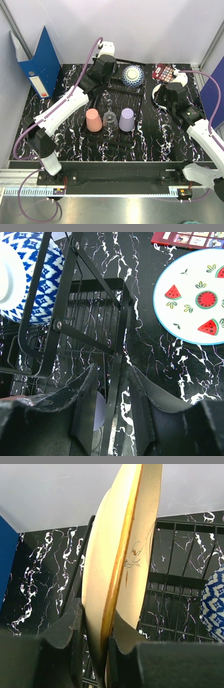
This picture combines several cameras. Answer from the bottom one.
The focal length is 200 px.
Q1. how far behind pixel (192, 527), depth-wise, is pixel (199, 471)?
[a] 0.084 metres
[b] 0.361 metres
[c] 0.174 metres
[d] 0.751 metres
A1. c

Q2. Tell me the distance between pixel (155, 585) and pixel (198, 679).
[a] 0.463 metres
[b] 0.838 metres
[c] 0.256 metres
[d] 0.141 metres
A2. a

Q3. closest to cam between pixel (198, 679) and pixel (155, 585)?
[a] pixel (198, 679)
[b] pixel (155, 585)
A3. a

